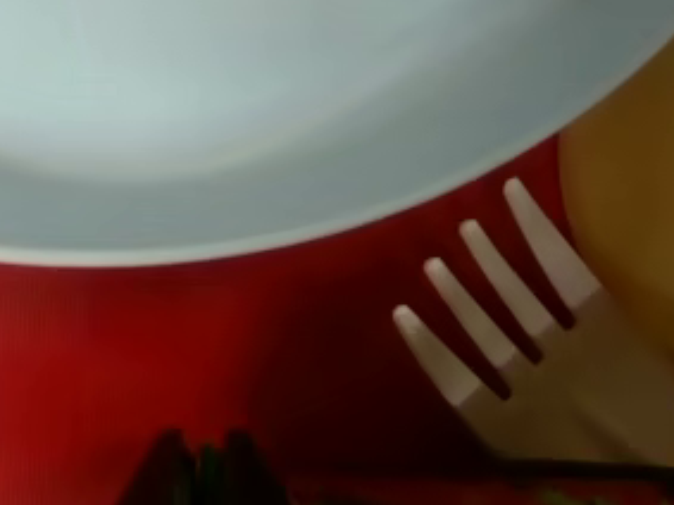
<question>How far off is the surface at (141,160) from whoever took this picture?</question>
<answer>0.091 m</answer>
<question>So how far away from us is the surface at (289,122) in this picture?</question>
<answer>0.095 m</answer>
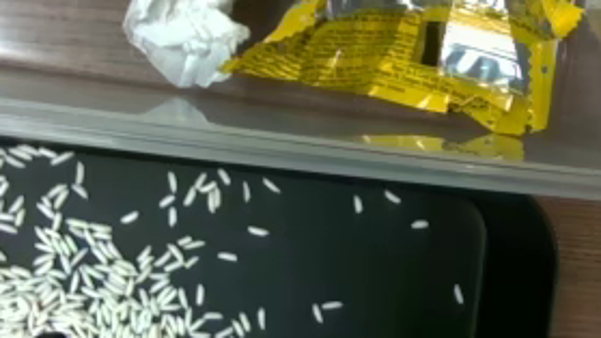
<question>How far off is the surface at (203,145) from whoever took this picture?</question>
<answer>0.138 m</answer>
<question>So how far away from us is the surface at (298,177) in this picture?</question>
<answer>0.232 m</answer>
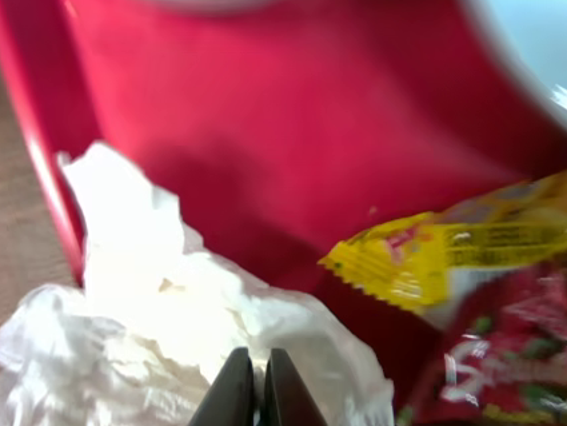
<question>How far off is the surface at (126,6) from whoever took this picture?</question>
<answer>0.118 m</answer>
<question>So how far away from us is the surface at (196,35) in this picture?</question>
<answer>0.121 m</answer>
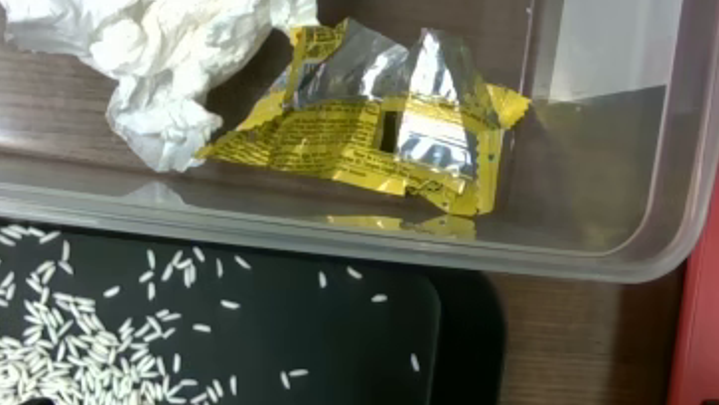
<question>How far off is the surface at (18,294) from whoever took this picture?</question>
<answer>0.216 m</answer>
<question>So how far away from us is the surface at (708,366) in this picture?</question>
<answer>0.260 m</answer>
